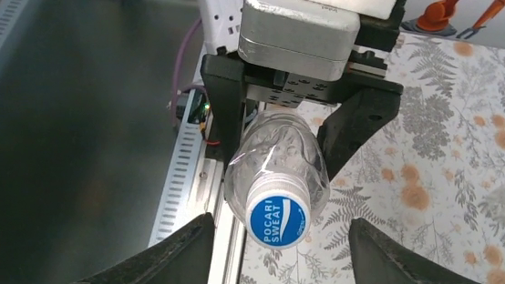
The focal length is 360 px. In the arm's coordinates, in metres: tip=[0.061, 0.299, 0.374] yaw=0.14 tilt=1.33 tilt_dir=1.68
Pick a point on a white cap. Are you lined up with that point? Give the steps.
White cap: pixel (278, 197)
Where the gripper would land if lowered vertically: (278, 232)
Gap right in the picture ≈ -0.001 m
Gap up in the picture ≈ 0.012 m
Picture right, in the arm's axes = (cos(yaw), sin(yaw)) = (cos(0.14), sin(0.14)) = (0.990, 0.140)
Picture up, in the arm's axes = (-sin(yaw), cos(yaw)) = (-0.140, 0.990)
Move = gap right × picture right + gap up × picture up = -0.001 × (0.990, 0.140) + 0.012 × (-0.140, 0.990) = (-0.003, 0.012) m
New position = tip + move = (0.061, 0.299) + (-0.003, 0.012) = (0.058, 0.311) m
Length of the move = √((-0.003)² + 0.012²) = 0.012 m
Lined up (within 0.02 m)? 0.012 < 0.02, so yes
